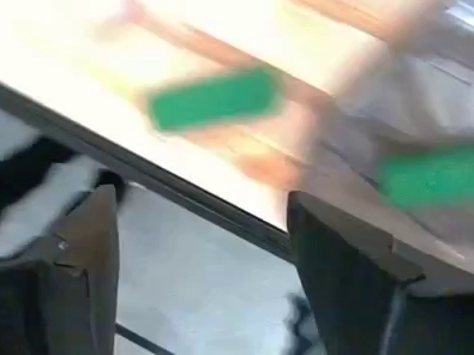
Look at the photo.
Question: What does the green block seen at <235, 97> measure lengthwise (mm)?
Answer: It's 76 millimetres long.

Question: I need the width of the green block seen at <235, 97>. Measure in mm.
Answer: Around 26 millimetres across.

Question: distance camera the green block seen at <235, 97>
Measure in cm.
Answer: It's roughly 22.0 centimetres from the lens.

